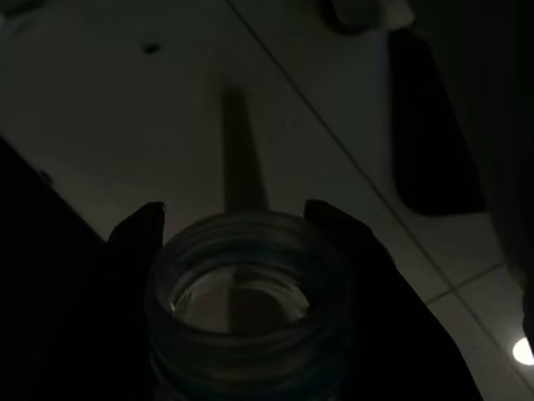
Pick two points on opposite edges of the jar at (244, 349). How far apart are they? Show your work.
True size ≈ 2.5 cm
Opposite edges: (152, 349), (348, 349)
Size in pixels = 348 - 152 = 196 px
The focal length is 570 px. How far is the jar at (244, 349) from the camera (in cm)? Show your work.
Distance = focal length * true size / size in pixels = 570 * 2.5 / 196 = 7.3 cm
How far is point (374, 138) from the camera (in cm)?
61.4
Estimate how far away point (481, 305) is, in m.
0.674
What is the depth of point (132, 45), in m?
0.616
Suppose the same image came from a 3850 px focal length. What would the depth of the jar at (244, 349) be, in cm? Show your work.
Distance = focal length * true size / size in pixels = 3850 * 2.5 / 196 = 49.1 cm
